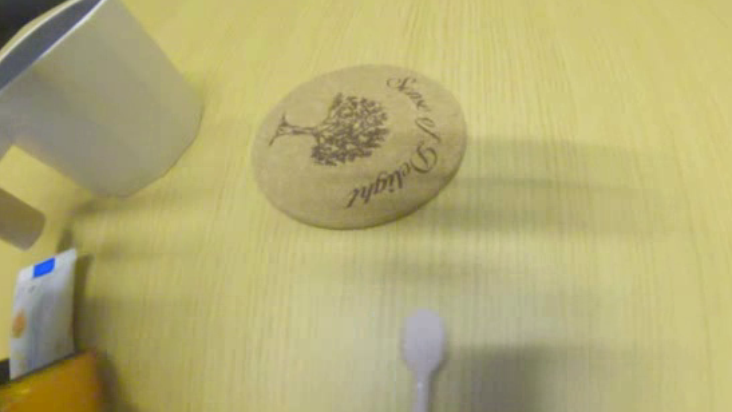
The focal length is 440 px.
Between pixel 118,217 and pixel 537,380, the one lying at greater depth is pixel 118,217.
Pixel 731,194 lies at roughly 150 millimetres from the camera.
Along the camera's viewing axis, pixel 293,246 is 168 millimetres out.
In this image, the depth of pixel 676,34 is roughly 205 millimetres.
